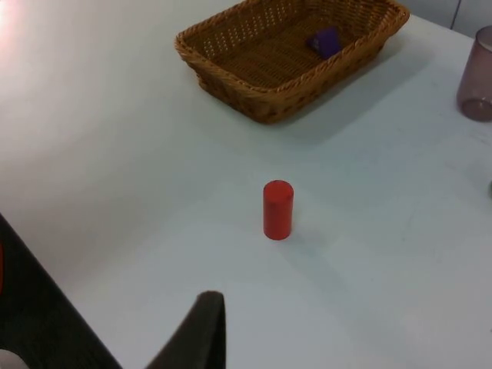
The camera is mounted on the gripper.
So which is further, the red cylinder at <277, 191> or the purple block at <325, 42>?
The purple block.
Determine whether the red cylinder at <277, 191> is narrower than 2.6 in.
Yes.
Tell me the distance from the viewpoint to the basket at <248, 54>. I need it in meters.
About 0.693 m.
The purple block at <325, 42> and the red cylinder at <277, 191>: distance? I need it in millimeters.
About 324 mm.
